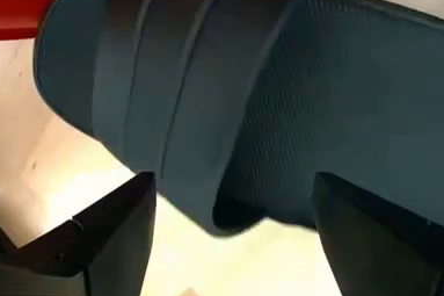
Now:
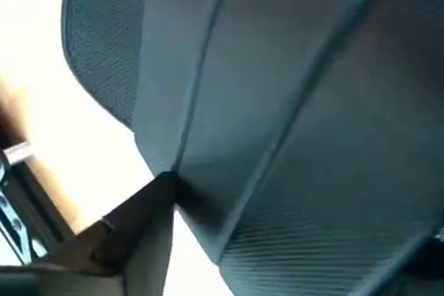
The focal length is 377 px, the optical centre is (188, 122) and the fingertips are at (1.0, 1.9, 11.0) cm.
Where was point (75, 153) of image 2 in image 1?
[36, 186]
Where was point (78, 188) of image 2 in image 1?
[42, 224]
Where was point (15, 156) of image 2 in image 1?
out of view
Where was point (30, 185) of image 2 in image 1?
out of view
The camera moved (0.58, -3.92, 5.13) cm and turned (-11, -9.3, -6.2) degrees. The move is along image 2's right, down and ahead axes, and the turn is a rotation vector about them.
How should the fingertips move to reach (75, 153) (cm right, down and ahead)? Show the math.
In image 1: (36, 186)
Lens distortion: small
Corrected for the turn = (36, 186) rotated by (11, 9.3, 6.2) degrees = (103, 99)
Disparity in y = 99 - 153 = -54 px
Pixels from centre = 99 - 122 = -23 px
Depth = (focal length · move down - pixels from centre · move ahead) / disparity = (377 · (-3.92) - (-23) · 5.13) / (-54) = (-1477.84 - (-117.99)) / (-54) = -1359.85 / (-54) = 25.2 cm
Right of the camera = (x - centre x) · depth / focal length = (75 - 188) · 25.2 / 377 = -7.6 cm
Down from the camera = (y - centre y) · depth / focal length = (153 - 122) · 25.2 / 377 = 2.1 cm
From the fingertips = (right, down, depth) - fingertips = (-7.6, 2.1, 25.2) - (1.0, 1.9, 11.0) = (-8.6, 0.2, 14.2) cm
Between the fingers? no
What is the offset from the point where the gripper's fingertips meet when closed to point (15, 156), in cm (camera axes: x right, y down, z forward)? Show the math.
In image 1: out of view, so can't triangulate
Estimated depth ≈ 27.8 cm
Right of the camera = (x - centre x) · depth / focal length = (15 - 188) · 27.8 / 377 = -12.8 cm
Down from the camera = (y - centre y) · depth / focal length = (156 - 122) · 27.8 / 377 = 2.5 cm
From the fingertips = (right, down, depth) - fingertips = (-12.8, 2.5, 27.8) - (1.0, 1.9, 11.0) = (-13.8, 0.6, 16.8) cm
Between the fingers? no
